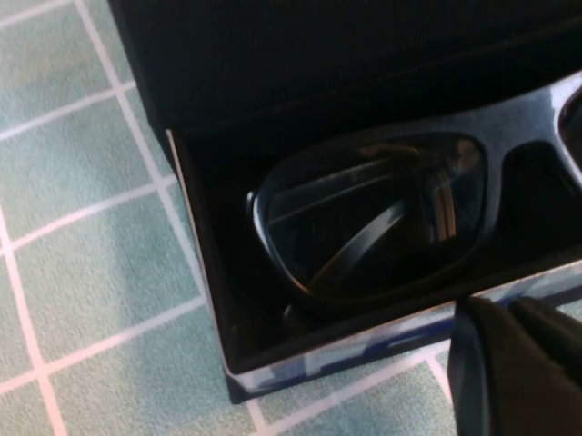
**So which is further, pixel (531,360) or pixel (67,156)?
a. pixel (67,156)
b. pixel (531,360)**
a

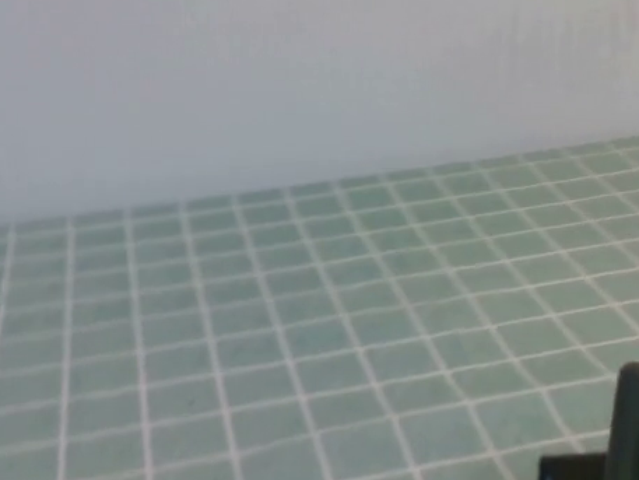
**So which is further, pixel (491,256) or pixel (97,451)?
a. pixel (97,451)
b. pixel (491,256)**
b

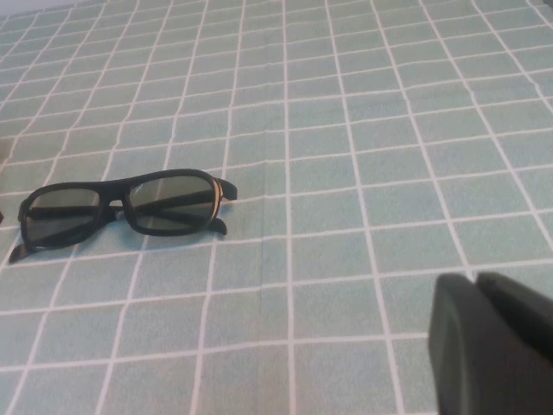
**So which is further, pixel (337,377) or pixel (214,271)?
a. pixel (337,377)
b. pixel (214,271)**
b

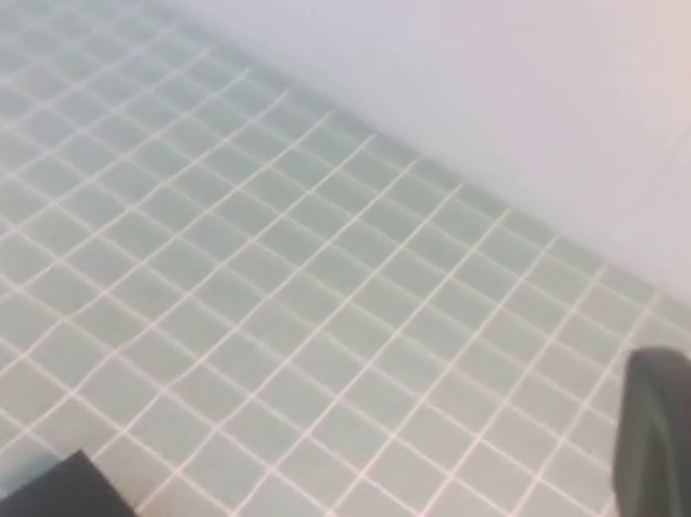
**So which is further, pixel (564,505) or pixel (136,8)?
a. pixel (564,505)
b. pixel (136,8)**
b

